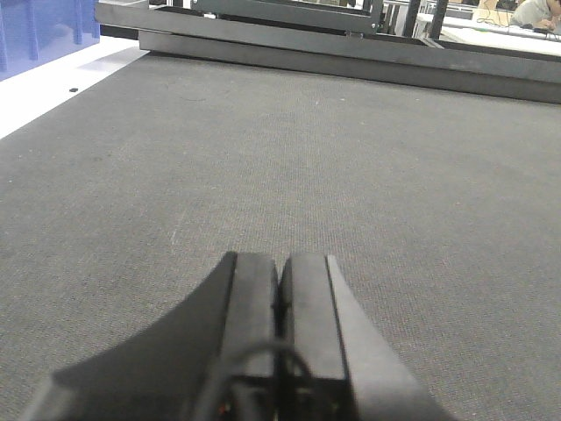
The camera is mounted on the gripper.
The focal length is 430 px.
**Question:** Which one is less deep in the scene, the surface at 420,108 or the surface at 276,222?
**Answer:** the surface at 276,222

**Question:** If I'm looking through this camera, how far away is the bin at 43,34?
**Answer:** ~83.4 centimeters

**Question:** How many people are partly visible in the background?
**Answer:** One person is partly visible, at the top right.

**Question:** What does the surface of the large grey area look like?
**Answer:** Plain, with a fine speckled texture

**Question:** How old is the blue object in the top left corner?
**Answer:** I can't tell its age from the photo.

